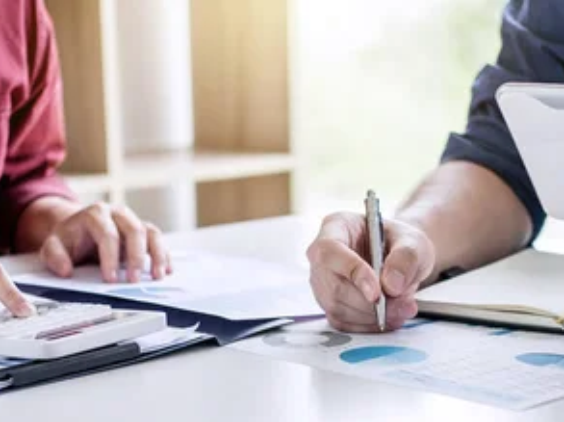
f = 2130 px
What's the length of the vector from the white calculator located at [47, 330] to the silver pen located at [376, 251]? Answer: roughly 0.8 ft
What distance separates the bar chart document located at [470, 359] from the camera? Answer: Somewhere near 4.4 ft.
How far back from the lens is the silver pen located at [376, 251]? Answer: Estimated at 4.7 ft.
